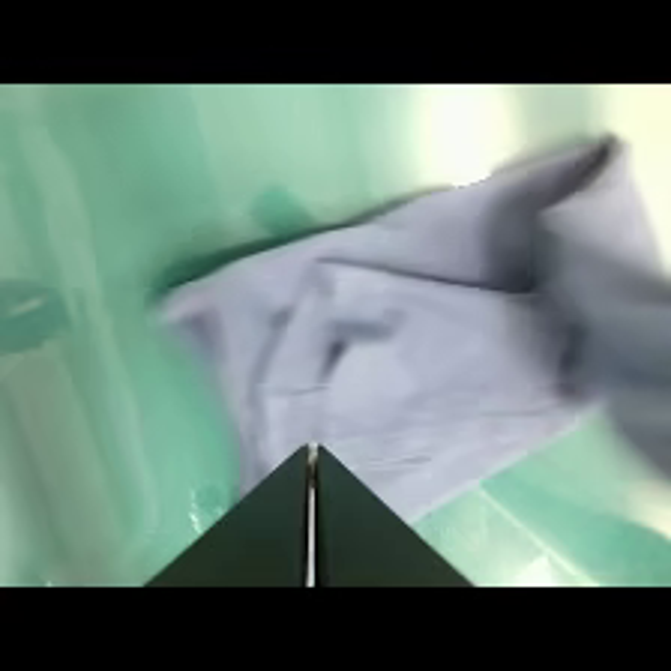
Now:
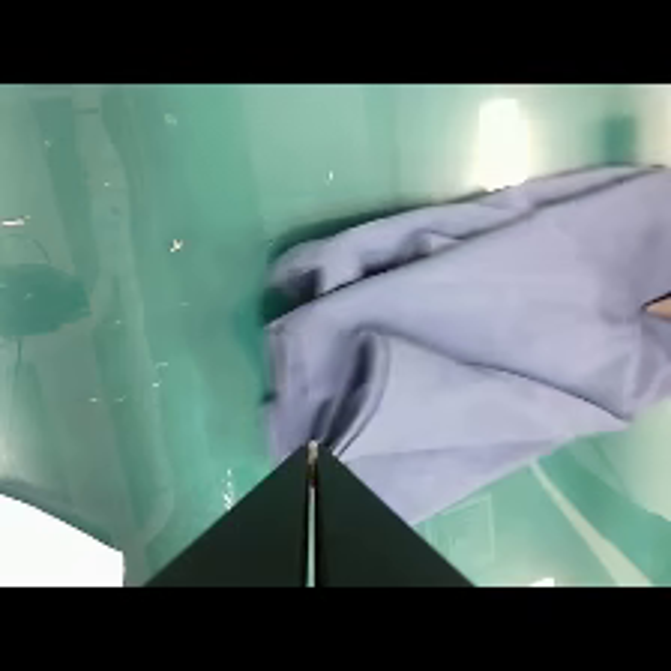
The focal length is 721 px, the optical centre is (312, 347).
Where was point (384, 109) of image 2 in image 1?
[267, 128]
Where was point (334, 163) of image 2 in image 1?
[214, 191]
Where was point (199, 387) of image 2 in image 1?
[84, 445]
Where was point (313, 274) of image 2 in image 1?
[197, 314]
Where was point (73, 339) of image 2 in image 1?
out of view
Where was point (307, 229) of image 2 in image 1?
[191, 264]
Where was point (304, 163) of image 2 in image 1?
[180, 194]
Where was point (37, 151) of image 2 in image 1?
out of view
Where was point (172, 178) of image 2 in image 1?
[30, 223]
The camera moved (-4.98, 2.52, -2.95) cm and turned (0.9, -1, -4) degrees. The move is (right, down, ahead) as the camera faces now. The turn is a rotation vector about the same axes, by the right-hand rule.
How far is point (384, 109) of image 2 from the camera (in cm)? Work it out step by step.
Match in image 1: (267, 128)
Lens distortion: small
Corrected for the turn = (267, 128) rotated by (-0.9, 1, 4) degrees = (295, 138)
Shift in x = 295 - 384 = -89 px
Pixels from centre = 295 - 312 = -17 px
Depth = (focal length · move right - pixels from centre · move ahead) / shift = (721 · (-4.98) - (-17) · (-2.95)) / (-89) = (-3590.58 - 50.15) / (-89) = -3640.73 / (-89) = 40.9 cm
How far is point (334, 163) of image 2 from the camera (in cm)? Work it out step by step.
Match in image 1: (214, 191)
Lens distortion: small
Corrected for the turn = (214, 191) rotated by (-0.9, 1, 4) degrees = (238, 197)
Shift in x = 238 - 334 = -96 px
Pixels from centre = 238 - 312 = -74 px
Depth = (focal length · move right - pixels from centre · move ahead) / shift = (721 · (-4.98) - (-74) · (-2.95)) / (-96) = (-3590.58 - 218.3) / (-96) = -3808.88 / (-96) = 39.7 cm
